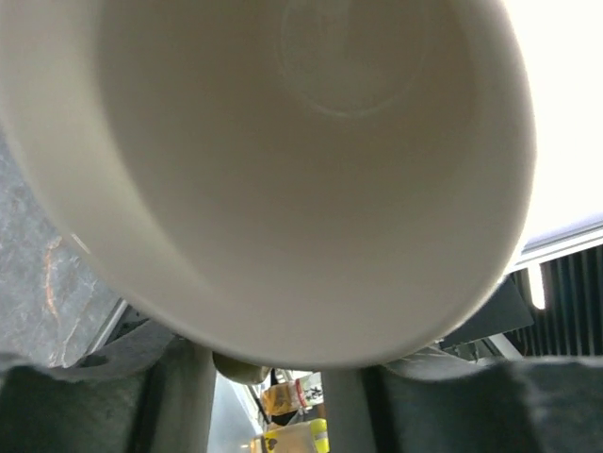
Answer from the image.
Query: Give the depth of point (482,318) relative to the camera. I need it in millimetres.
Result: Maybe 999 millimetres.
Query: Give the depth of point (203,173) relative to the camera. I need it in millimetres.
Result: Maybe 88 millimetres.
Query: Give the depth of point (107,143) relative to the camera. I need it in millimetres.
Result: Maybe 76 millimetres.
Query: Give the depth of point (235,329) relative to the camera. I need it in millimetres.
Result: Maybe 74 millimetres.
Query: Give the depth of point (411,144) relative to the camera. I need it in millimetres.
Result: Maybe 82 millimetres.
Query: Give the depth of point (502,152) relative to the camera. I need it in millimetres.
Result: Maybe 69 millimetres.
